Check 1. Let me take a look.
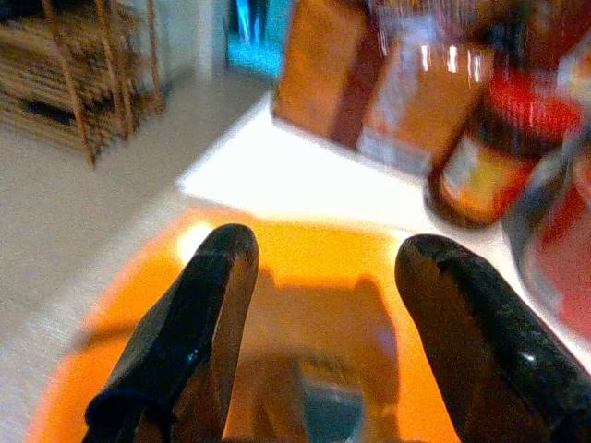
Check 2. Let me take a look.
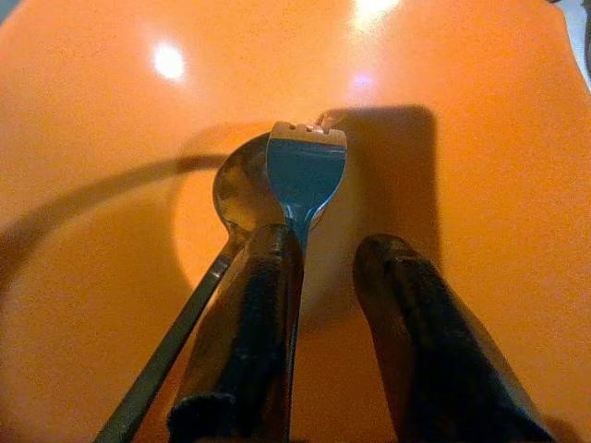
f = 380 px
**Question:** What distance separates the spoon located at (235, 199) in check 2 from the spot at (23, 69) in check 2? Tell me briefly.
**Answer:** approx 7.7 centimetres

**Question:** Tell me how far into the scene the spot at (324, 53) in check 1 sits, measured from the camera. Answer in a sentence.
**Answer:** The depth is 29.0 centimetres.

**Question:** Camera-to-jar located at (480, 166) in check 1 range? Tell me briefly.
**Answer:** Depth: 25.0 centimetres.

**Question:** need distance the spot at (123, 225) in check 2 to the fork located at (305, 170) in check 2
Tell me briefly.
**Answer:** Roughly 6.7 centimetres.

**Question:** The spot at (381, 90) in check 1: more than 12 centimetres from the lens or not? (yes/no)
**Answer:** Yes

